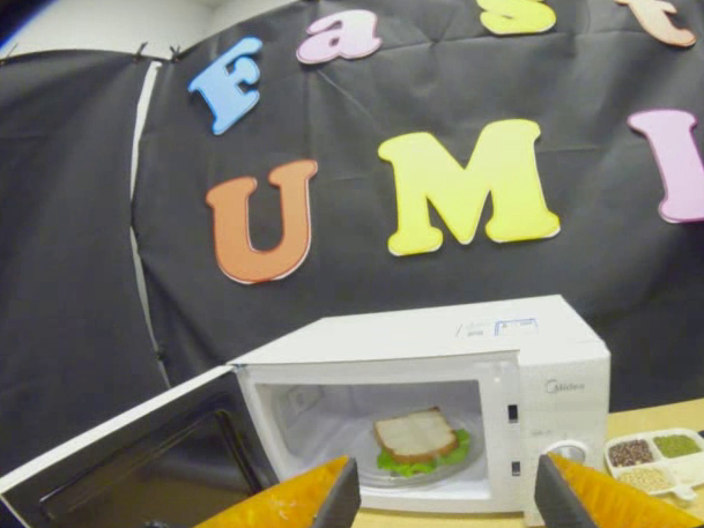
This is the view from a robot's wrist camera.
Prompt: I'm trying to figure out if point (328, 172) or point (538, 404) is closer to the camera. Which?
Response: The closer one is point (538, 404).

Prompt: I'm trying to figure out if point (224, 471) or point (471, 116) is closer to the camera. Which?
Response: The closer one is point (224, 471).

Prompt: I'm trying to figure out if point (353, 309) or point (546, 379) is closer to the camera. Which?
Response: The closer one is point (546, 379).

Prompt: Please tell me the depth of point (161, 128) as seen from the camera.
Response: Around 87.5 centimetres.

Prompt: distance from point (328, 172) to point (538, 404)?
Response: The distance is about 69.0 centimetres.

